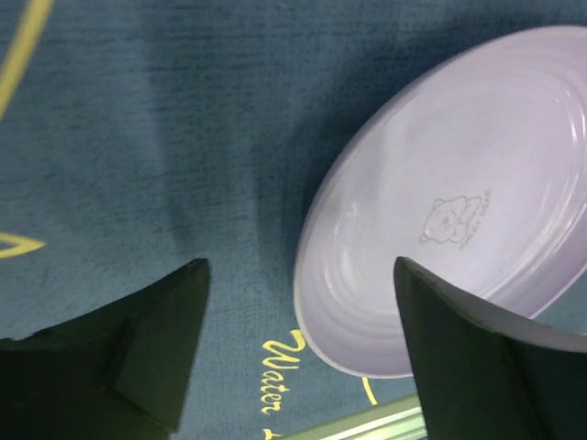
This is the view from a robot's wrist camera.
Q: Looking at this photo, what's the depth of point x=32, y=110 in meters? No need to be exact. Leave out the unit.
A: 0.11
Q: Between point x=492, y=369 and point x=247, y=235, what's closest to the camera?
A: point x=492, y=369
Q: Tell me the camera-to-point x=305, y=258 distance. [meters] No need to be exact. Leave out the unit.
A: 0.15
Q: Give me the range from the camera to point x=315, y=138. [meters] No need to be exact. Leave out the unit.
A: 0.14
